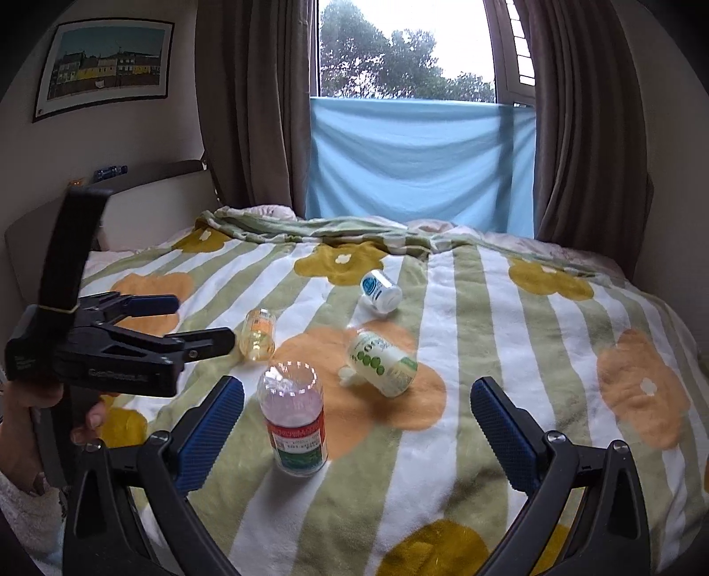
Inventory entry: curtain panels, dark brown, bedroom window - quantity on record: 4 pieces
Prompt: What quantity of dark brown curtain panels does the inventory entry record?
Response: The inventory entry records 4 pieces.

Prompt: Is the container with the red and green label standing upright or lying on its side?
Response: Standing upright

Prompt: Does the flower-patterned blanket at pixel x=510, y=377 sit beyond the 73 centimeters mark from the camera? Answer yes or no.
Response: No.

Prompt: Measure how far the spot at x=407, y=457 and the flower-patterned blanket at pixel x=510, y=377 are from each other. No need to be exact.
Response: ~21 centimeters.

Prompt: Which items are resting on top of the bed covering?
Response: Four bottles or jars

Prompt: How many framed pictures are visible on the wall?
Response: There is one framed picture on the wall.

